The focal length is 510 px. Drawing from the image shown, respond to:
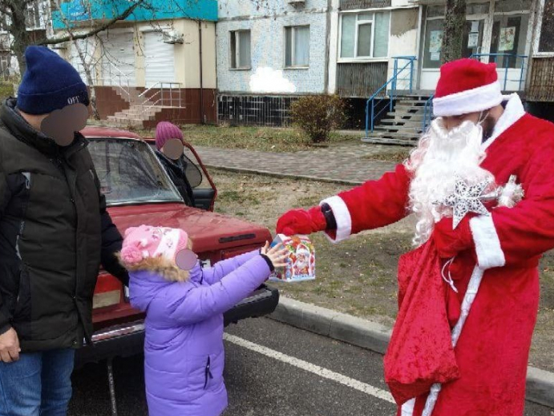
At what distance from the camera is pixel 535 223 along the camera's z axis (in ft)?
5.45

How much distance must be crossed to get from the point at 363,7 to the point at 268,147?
6937 mm

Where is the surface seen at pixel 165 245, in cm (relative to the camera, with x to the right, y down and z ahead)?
(-47, 16, 217)

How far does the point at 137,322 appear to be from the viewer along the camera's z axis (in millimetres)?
3054

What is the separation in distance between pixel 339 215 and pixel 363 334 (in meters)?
1.99

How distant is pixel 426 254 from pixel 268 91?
19.3 m

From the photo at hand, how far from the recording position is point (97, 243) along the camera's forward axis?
2.24 metres

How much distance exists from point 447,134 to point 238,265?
1.15m

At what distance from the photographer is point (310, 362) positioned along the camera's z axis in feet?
12.3

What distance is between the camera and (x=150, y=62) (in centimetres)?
2223

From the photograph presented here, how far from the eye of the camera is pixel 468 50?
1662 centimetres

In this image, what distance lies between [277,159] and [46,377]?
10.5 m

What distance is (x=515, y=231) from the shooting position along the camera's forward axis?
5.52ft

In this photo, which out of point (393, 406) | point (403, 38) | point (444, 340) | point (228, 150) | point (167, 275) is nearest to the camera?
point (444, 340)

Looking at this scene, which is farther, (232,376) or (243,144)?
(243,144)

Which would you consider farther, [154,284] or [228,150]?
[228,150]

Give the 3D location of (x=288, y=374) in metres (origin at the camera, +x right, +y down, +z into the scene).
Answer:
(0.08, 1.17, 3.57)

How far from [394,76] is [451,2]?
9.62m

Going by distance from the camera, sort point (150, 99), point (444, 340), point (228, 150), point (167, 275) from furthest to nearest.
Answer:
1. point (150, 99)
2. point (228, 150)
3. point (167, 275)
4. point (444, 340)

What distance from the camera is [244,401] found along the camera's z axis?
3251 mm

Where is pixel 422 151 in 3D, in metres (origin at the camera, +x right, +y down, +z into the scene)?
(0.61, -0.24, 2.12)

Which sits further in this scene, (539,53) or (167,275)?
(539,53)

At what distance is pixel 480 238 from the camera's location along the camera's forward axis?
5.64ft
